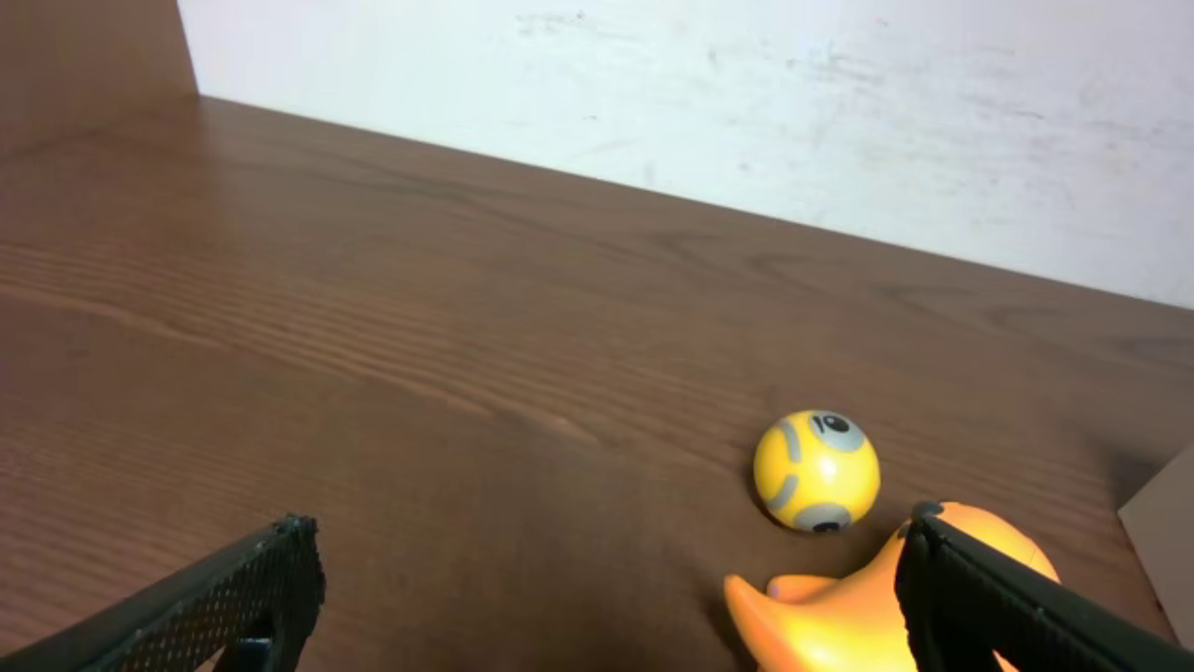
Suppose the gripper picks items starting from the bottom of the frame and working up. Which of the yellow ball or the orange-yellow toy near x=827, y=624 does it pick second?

the yellow ball

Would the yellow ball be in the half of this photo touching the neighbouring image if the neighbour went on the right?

yes

